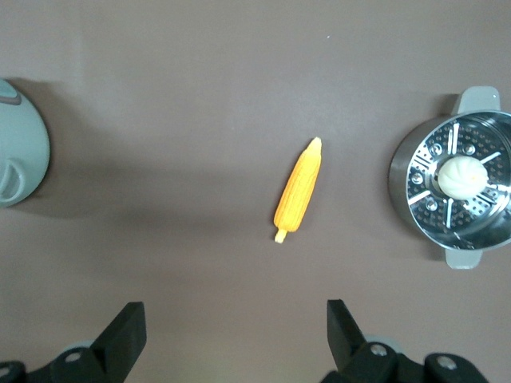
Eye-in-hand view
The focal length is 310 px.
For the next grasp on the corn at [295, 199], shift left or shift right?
Right.
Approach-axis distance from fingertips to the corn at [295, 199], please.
About 39.9 cm.
